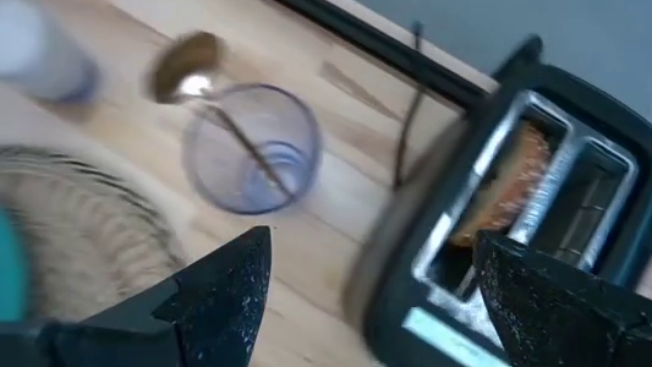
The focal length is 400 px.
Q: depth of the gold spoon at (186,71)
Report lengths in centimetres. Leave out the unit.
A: 22.0
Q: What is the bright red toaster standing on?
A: The toaster is black, not red; it's on a wooden surface.
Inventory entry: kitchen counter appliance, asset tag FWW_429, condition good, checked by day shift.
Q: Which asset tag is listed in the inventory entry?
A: FWW_429
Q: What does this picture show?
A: A blurry view from above of a wooden surface with a black toaster holding a piece of bread, a clear cup with a spoon in it, and part of a woven round item, with dark gripper fingers at the bottom.
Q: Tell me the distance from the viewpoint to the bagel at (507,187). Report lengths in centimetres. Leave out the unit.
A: 24.0
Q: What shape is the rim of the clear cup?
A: Round
